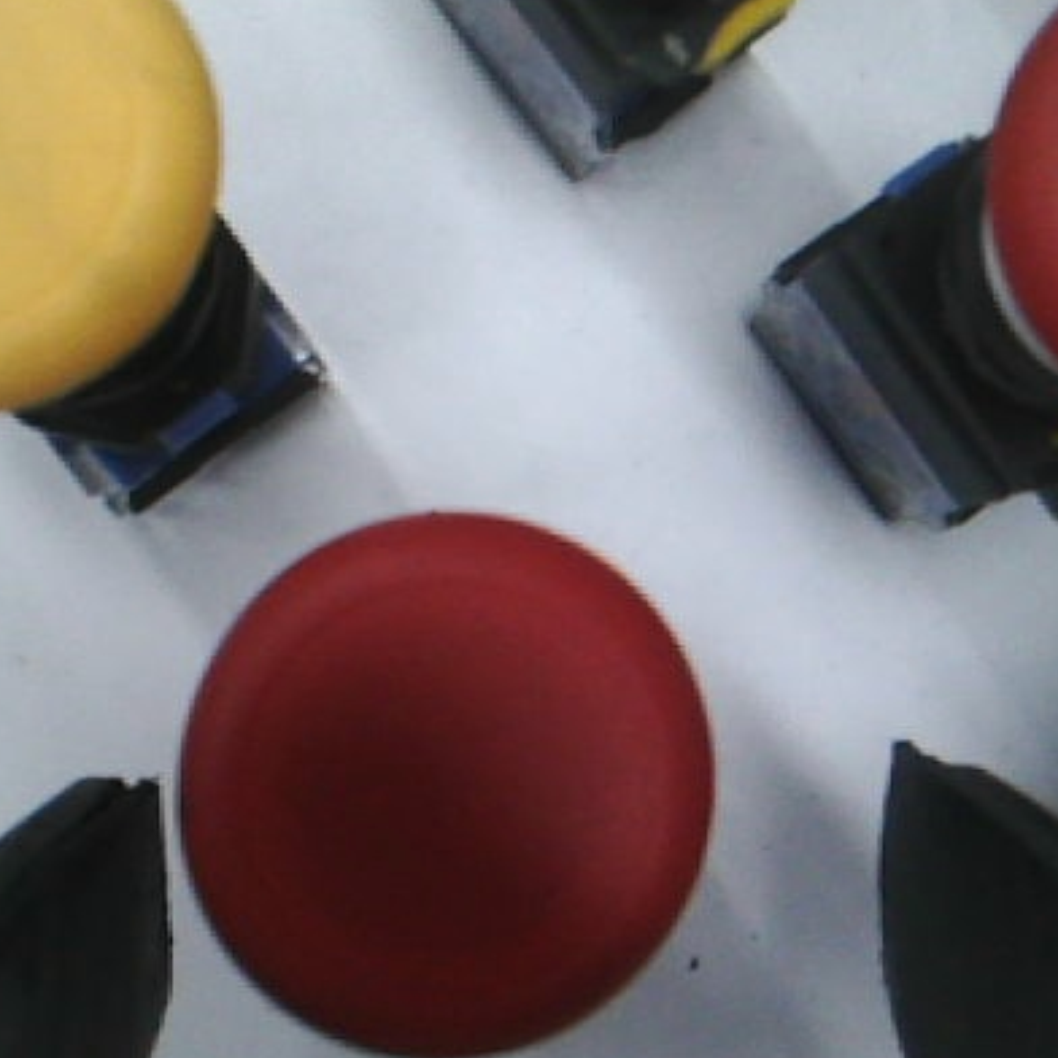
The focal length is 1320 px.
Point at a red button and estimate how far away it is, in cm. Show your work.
Location: (449, 746)
Opposite edges: (446, 516), (446, 1056)
Size in the image = 1056 − 516 = 540 px
Physical size ≈ 3.8 cm
Distance from the camera = focal length × physical size / size in the image = 1320 × 3.8 / 540 = 9.3 cm
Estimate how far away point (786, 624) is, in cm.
17.0
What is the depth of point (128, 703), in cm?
16.5
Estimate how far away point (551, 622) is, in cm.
9.4
